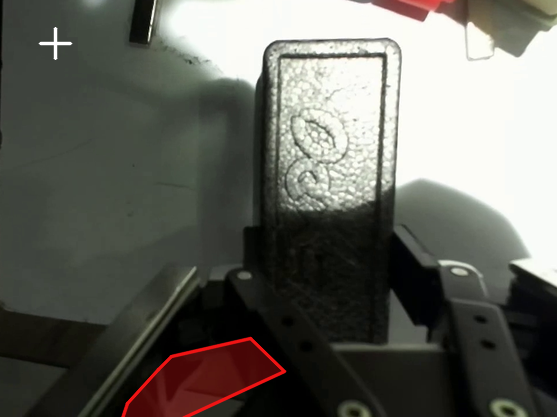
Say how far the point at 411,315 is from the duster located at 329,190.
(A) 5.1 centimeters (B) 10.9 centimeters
A

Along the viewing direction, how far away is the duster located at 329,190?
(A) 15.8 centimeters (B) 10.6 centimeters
A

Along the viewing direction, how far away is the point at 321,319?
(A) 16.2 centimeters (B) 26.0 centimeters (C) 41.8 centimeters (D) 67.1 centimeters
A

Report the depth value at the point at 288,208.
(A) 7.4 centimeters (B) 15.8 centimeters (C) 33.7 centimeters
B

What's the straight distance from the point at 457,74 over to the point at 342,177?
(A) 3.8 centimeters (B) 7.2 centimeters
B

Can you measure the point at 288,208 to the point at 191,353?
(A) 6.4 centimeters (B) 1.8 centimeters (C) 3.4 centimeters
A

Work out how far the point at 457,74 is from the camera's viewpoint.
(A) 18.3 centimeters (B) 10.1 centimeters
A

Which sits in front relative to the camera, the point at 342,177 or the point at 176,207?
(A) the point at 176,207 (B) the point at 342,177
B

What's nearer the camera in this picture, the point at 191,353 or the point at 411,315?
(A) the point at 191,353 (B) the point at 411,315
A

